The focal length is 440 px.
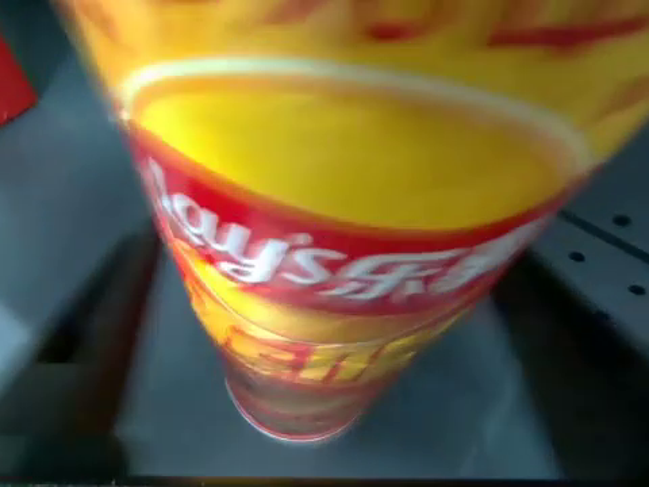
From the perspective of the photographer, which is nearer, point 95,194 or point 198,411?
point 198,411

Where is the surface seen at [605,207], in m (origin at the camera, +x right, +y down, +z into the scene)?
(0.105, -0.014, 0.174)

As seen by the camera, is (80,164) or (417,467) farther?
(80,164)

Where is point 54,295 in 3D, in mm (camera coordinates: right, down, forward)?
(-141, 27, 220)

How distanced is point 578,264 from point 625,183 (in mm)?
47

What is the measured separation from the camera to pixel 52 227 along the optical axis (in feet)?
0.79

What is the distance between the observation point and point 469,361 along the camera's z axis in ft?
0.74

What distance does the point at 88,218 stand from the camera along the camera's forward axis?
0.24m

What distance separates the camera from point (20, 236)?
236 millimetres

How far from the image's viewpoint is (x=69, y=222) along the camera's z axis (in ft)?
0.80

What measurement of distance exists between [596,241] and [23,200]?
29.5cm

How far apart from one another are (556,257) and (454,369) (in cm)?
7.0

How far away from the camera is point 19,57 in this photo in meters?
0.29

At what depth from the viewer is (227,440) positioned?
0.19 m

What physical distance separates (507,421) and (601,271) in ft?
0.26

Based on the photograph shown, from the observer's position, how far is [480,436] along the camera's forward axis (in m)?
0.21

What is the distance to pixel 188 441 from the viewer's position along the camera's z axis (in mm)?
192

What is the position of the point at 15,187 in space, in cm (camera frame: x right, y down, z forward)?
(-18.6, -3.4, 25.0)

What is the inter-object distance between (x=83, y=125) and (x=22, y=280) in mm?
111

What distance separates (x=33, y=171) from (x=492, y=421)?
28.9 centimetres
